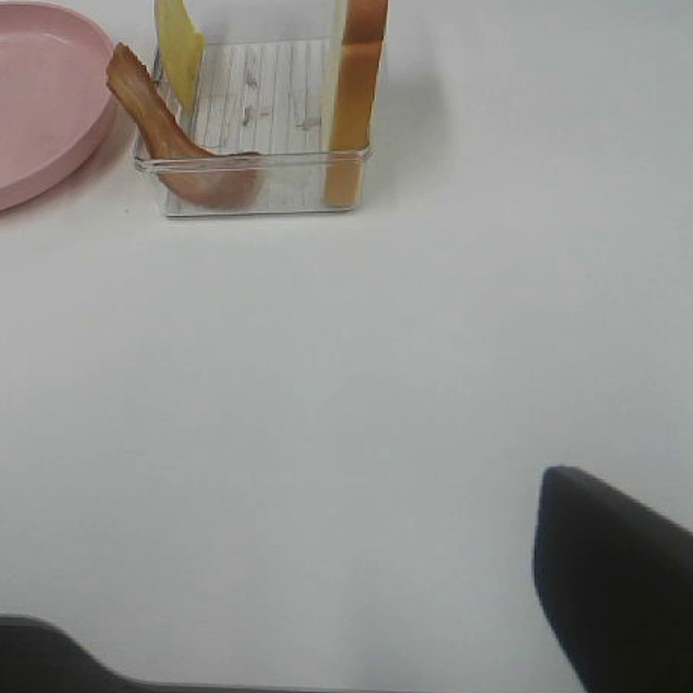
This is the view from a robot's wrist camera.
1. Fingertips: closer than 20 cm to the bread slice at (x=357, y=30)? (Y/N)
N
